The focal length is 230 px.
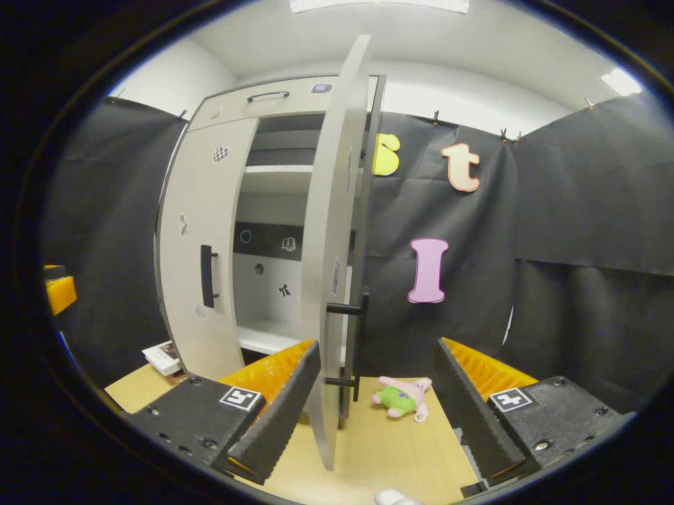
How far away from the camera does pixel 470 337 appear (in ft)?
2.852

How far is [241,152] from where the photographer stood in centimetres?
41.7

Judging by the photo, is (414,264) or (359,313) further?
(414,264)

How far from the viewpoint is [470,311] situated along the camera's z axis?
2.856 ft

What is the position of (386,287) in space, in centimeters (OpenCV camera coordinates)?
(20.5, 16.9, 91.4)

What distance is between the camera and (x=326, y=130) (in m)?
0.146

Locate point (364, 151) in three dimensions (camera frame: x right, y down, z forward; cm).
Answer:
(4.4, -21.3, 37.5)

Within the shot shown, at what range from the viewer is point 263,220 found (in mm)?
761

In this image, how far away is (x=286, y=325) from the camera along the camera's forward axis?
0.771m

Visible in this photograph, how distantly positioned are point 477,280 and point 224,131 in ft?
3.676

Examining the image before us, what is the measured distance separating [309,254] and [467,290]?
95.3 centimetres

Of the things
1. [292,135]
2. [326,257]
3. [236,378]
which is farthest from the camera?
[292,135]

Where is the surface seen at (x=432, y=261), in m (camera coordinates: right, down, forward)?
(0.399, 0.041, 0.878)

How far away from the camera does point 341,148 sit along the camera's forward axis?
16.2 cm

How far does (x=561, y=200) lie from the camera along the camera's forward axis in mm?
534

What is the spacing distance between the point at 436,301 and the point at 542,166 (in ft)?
2.943

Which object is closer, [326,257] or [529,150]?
[326,257]

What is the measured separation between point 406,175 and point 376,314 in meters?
0.704

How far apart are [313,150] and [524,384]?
0.801 meters

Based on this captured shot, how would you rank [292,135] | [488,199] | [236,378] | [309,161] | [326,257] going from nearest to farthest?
1. [236,378]
2. [326,257]
3. [292,135]
4. [309,161]
5. [488,199]

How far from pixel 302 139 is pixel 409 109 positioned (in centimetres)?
73.2

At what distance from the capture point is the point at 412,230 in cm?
88.9
